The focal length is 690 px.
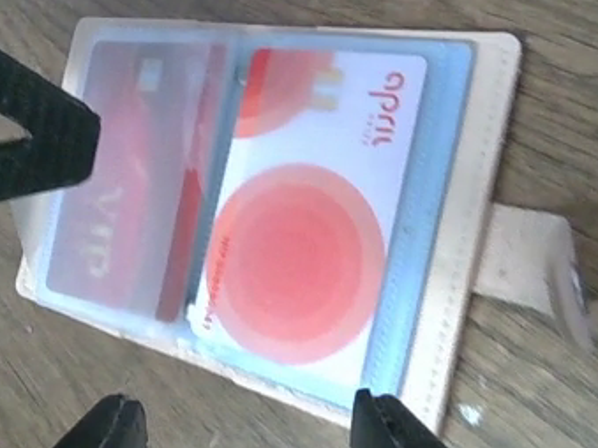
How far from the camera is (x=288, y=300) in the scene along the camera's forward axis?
0.610 feet

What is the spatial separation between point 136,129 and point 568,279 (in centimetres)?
13.0

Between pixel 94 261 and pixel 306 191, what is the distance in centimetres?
7.6

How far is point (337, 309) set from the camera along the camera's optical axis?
0.587 feet

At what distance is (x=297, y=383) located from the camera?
0.18 m

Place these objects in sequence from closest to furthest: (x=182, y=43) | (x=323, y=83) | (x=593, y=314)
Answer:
(x=593, y=314)
(x=323, y=83)
(x=182, y=43)

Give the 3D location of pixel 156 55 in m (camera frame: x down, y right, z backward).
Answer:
(-0.054, -0.046, -0.215)

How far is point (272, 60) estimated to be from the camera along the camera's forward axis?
0.648 ft

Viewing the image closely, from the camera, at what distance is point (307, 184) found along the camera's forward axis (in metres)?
0.19

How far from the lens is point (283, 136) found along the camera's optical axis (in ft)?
0.63

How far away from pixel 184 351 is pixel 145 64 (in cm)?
9.1

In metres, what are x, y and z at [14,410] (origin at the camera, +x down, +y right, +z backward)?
(0.067, -0.103, -0.243)

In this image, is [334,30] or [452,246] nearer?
[452,246]

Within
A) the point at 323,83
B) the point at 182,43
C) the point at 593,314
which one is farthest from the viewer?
the point at 182,43

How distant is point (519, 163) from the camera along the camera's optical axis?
169mm

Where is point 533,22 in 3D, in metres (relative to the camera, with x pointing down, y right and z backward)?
(-0.050, 0.057, -0.172)

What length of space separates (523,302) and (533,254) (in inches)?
0.44

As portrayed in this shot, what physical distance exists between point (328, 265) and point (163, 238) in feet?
0.18

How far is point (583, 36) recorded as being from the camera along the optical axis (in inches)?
6.52

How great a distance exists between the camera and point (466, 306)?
0.17 meters

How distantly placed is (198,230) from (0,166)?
72 mm

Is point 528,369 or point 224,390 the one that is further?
point 224,390

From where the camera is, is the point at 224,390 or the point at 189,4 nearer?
the point at 224,390
